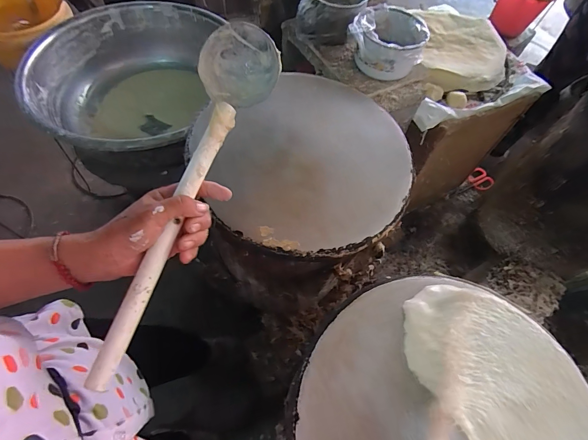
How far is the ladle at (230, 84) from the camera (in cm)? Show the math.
Edge pixels: (262, 29), (84, 385)
Physical size ~ 40.0 cm
Apparent size = sqrt((262 - 84)**2 + (385 - 29)**2) = 398 px
Focal length ~ 320 px
Distance from the camera = focal length * physical size / apparent size = 320 * 40.0 / 398 = 32.2 cm
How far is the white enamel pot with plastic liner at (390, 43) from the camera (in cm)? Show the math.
Edge pixels: (350, 32), (429, 32)
Physical size ~ 17.9 cm
Apparent size = 429 - 350 = 79 px
Distance from the camera = focal length * physical size / apparent size = 320 * 17.9 / 79 = 72.5 cm
